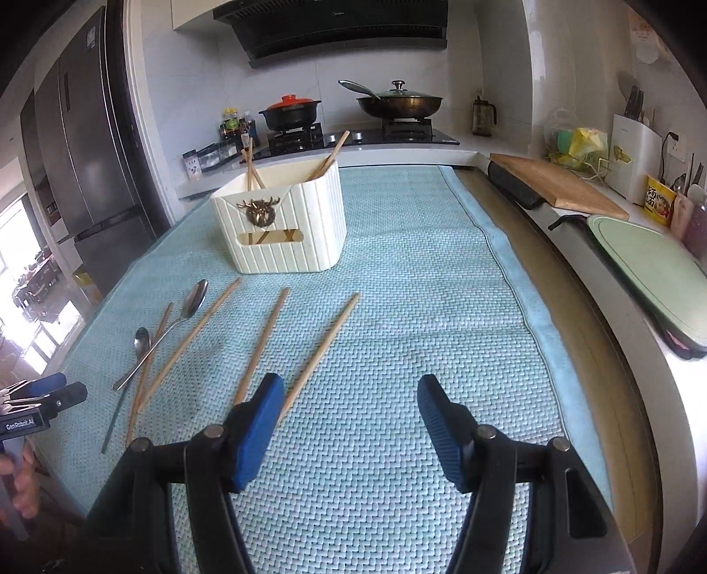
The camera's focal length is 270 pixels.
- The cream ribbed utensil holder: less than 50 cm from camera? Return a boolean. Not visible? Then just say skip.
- true
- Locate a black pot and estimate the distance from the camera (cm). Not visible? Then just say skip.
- (290, 112), 80.6 cm
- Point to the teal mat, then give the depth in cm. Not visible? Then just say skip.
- (420, 287), 32.3 cm
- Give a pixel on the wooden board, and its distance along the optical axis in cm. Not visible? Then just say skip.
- (557, 185), 36.1 cm
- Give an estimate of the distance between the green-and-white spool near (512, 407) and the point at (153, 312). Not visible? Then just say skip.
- skip
